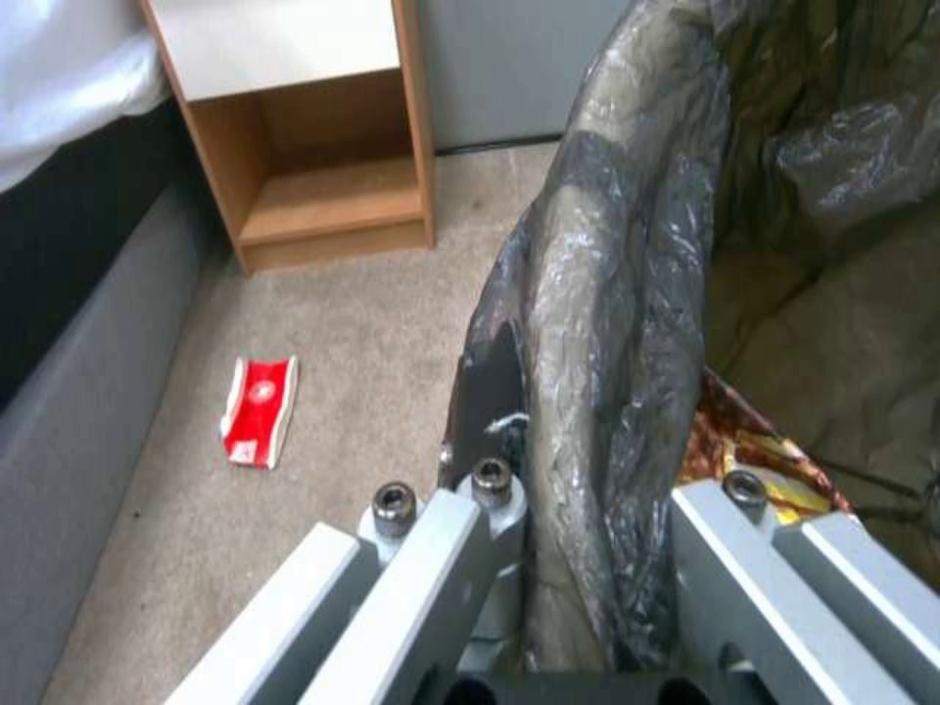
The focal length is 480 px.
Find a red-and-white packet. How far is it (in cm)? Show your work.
Location: (253, 427)
Endpoints: (227, 399), (290, 416)
Apparent size = √((290 − 227)² + (416 − 399)²) = 65 px
True size ≈ 10.5 cm
Distance = focal length × true size ÷ apparent size = 480 × 10.5 ÷ 65 = 77.5 cm
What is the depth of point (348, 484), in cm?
65.8
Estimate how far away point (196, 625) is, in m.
0.568
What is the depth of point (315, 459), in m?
0.689
